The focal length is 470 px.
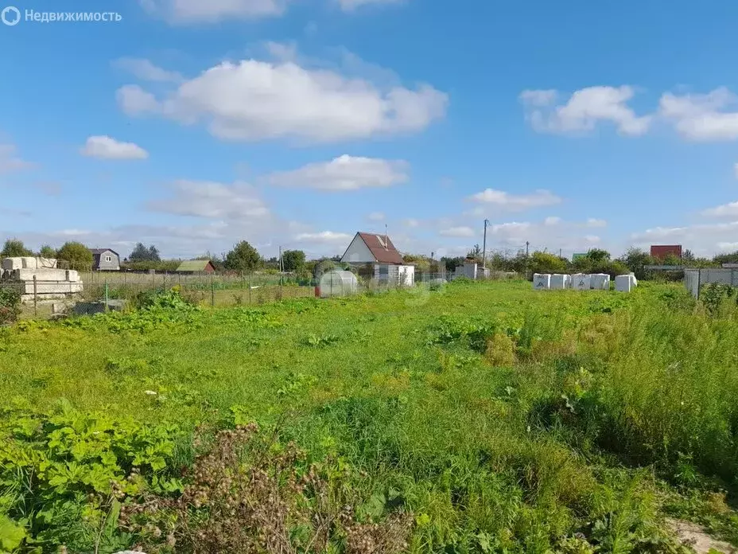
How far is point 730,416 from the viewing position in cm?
405

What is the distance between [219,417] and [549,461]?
3.15 metres

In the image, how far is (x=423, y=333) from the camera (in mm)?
10260

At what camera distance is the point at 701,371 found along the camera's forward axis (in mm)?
4656

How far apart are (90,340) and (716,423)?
10.6 m

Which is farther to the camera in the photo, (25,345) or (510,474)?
(25,345)

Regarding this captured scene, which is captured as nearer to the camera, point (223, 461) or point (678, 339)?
point (223, 461)

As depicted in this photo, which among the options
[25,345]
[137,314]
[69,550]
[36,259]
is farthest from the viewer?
[36,259]

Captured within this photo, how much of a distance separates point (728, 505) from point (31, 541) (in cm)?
452

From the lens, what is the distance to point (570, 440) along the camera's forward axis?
429cm

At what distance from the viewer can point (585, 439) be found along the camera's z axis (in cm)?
423

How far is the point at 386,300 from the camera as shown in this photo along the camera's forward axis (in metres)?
18.7

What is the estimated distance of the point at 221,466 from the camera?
2673mm

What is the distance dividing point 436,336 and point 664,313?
4.35 meters

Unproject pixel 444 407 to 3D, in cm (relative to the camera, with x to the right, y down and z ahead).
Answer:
(80, 136, 495)

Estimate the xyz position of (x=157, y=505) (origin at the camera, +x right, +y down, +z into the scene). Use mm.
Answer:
(-1173, 1269, 2673)

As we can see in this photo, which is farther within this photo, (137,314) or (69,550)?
(137,314)

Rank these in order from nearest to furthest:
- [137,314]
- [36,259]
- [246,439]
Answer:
[246,439], [137,314], [36,259]

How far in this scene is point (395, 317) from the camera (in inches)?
512

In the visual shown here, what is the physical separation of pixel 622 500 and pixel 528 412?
1647mm

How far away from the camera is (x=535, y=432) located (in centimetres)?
436

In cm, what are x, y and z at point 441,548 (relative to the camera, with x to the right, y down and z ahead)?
(44, 165, 287)

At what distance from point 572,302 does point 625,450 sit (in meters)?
14.0
